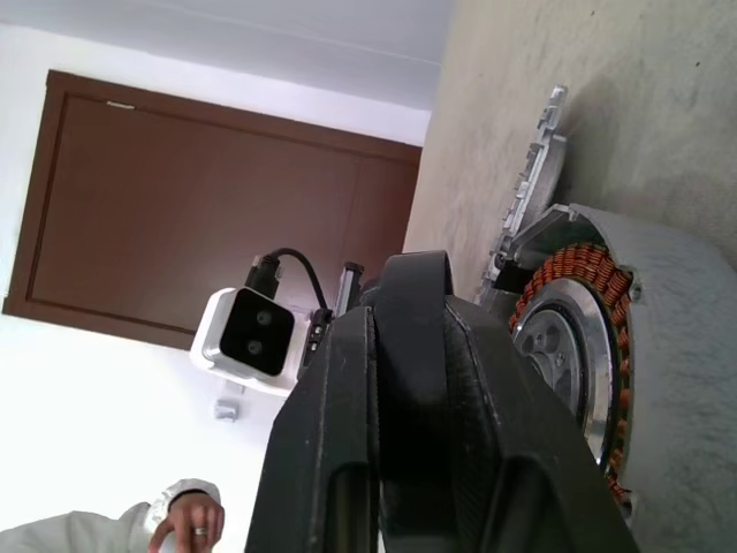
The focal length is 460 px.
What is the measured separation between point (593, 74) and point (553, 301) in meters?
0.128

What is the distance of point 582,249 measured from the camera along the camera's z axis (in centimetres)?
12.8

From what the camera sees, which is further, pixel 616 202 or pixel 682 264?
pixel 616 202

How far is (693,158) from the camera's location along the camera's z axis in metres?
0.125

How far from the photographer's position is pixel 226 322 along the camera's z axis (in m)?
0.221

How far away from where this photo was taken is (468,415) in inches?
2.53

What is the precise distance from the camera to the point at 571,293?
0.127 meters

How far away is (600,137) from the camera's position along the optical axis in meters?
0.182

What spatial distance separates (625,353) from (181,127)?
1.323 metres

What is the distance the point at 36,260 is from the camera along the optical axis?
1.214m

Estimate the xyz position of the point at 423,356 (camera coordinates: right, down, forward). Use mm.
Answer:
(10, 14, 78)

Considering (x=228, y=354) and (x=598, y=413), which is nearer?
(x=598, y=413)

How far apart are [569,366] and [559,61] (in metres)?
0.212

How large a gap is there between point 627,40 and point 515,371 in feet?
0.578

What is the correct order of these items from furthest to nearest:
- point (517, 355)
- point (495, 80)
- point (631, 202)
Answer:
1. point (495, 80)
2. point (631, 202)
3. point (517, 355)

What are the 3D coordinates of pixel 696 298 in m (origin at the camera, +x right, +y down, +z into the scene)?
(0.067, 0.005, 0.091)

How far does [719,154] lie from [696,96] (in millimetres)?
25

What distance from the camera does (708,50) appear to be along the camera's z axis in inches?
5.07

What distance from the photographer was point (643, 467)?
0.255 feet

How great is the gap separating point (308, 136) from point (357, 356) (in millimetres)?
1252

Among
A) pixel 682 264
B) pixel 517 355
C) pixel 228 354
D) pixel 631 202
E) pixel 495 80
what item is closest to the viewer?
pixel 517 355

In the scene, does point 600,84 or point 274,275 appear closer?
point 600,84

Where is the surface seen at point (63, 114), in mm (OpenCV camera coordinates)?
(-803, -431, 1195)
